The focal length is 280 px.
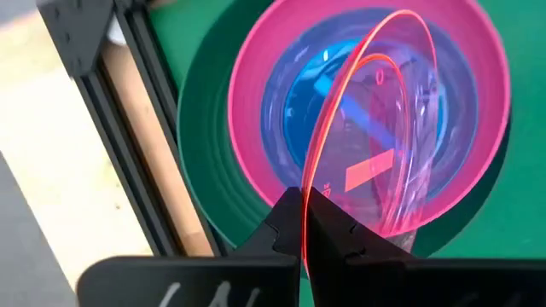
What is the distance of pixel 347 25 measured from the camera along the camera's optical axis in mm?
206

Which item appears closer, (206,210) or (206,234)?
(206,210)

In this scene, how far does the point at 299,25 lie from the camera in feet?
0.670

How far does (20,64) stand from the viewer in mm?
245

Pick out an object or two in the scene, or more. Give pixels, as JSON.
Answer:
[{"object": "thin pink plate", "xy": [388, 146]}]

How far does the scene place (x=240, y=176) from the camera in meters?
0.241

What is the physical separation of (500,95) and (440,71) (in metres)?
0.042

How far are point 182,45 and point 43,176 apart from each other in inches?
7.33

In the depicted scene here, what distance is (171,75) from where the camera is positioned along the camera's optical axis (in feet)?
0.772

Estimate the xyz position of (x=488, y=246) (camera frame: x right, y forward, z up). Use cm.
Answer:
(19.6, 25.1, -8.2)

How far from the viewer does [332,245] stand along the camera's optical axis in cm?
6.6

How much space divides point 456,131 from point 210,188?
198mm

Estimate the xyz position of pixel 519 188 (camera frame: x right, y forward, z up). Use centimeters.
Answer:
(21.4, 24.0, -2.8)

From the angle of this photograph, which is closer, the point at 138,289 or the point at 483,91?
the point at 138,289

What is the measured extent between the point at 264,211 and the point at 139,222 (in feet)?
0.371

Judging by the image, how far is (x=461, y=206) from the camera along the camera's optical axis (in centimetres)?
21.7

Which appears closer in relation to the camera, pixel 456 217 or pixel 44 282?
pixel 456 217

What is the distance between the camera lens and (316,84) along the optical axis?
22.0cm
